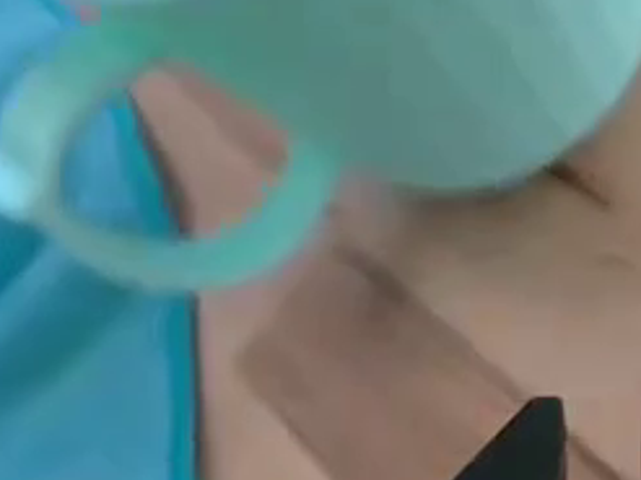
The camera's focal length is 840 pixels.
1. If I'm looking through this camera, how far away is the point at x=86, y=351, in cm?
About 21.6 centimetres from the camera.
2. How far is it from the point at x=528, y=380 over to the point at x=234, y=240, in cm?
roughly 6.3 centimetres
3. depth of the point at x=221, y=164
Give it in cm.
About 22.1 centimetres.
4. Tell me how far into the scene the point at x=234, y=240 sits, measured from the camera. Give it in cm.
That's 16.5 centimetres.
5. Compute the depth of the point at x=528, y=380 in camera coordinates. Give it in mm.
It's about 165 millimetres away.
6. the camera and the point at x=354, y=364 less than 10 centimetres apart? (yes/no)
No
